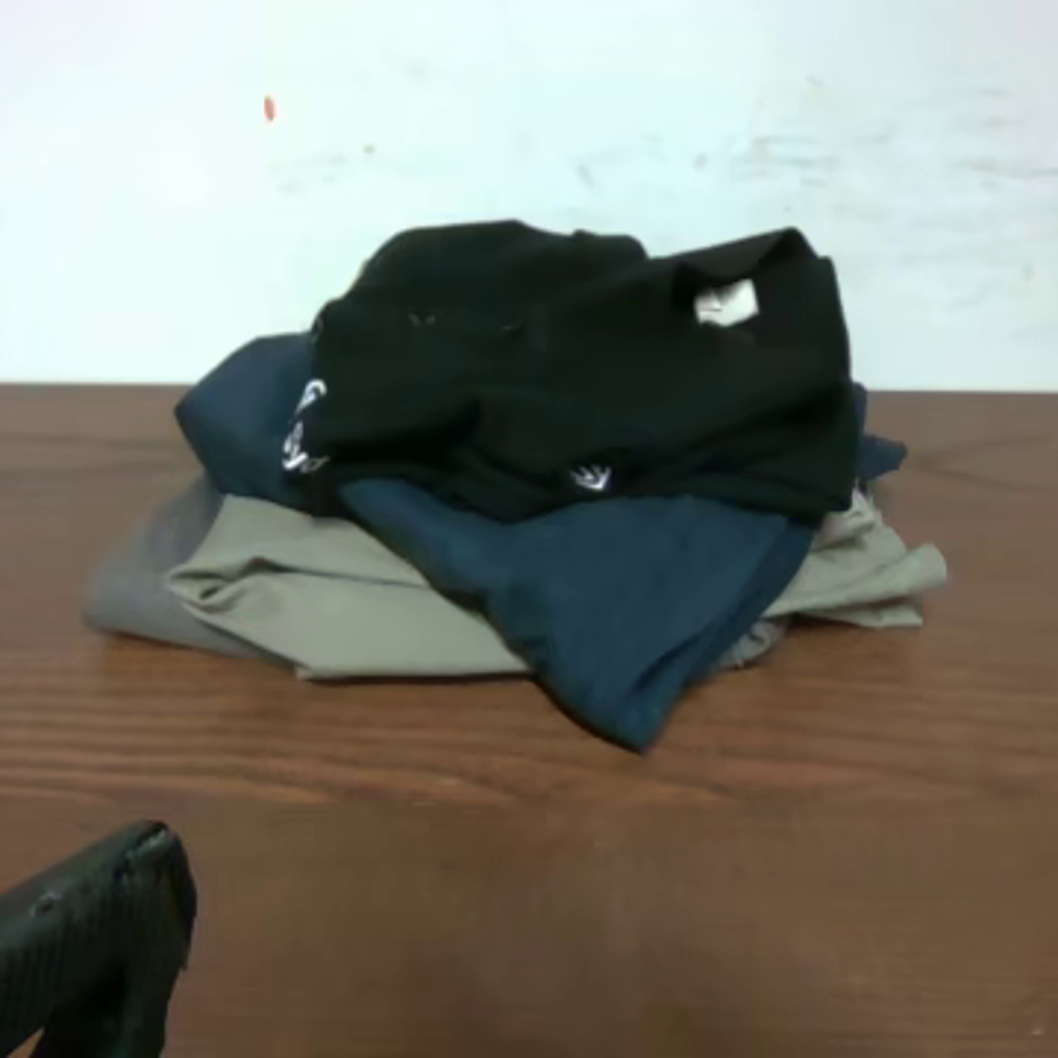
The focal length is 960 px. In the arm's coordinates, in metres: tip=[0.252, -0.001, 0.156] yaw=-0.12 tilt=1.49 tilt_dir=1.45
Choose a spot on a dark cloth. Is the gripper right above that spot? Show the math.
Dark cloth: at (533, 386)
Spot straight below the gripper: below the picture
Gap right in the picture ≈ -0.041 m
Gap up in the picture ≈ 0.271 m
Picture right, in the arm's axes = (cos(yaw), sin(yaw)) = (cos(-0.12), sin(-0.12)) = (0.993, -0.120)
Picture up, in the arm's axes = (-sin(yaw), cos(yaw)) = (0.120, 0.993)
Move = gap right × picture right + gap up × picture up = -0.041 × (0.993, -0.120) + 0.271 × (0.120, 0.993) = (-0.008, 0.274) m
New position = tip + move = (0.252, -0.001) + (-0.008, 0.274) = (0.244, 0.273) m
Length of the move = √((-0.008)² + 0.274²) = 0.274 m
Lined up (within 0.02 m)? 0.274 ≥ 0.02, so no
